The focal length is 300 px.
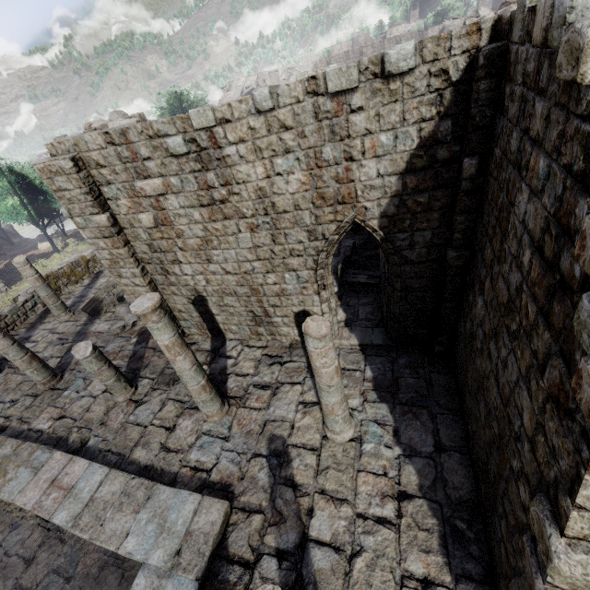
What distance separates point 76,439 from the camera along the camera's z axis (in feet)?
27.6

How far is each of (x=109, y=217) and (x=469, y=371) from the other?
31.5ft

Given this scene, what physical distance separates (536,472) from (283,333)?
732cm

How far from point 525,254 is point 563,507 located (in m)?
2.46

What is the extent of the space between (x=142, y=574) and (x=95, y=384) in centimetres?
652

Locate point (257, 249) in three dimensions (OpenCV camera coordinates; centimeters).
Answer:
(-101, -123, 796)

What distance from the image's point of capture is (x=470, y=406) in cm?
577

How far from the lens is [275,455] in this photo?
6.88m

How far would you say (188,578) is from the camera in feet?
17.0

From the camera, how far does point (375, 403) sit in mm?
7402

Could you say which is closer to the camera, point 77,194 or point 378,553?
point 378,553

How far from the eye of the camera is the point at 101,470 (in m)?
7.13

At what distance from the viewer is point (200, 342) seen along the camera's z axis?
10.8 m

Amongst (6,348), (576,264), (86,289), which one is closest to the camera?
(576,264)

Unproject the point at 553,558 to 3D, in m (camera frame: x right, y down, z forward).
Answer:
(2.26, 2.30, 2.58)

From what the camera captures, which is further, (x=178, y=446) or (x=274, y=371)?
(x=274, y=371)

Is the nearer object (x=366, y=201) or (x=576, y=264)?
(x=576, y=264)

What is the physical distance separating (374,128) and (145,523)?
9.03 meters

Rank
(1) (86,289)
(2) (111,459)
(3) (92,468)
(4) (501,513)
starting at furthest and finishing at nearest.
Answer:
(1) (86,289) > (2) (111,459) > (3) (92,468) > (4) (501,513)

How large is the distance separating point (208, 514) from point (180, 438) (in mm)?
2385

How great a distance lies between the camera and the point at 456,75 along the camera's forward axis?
480 centimetres

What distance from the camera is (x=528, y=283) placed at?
3275mm

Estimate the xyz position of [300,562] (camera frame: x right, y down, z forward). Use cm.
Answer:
(11, 478, 527)
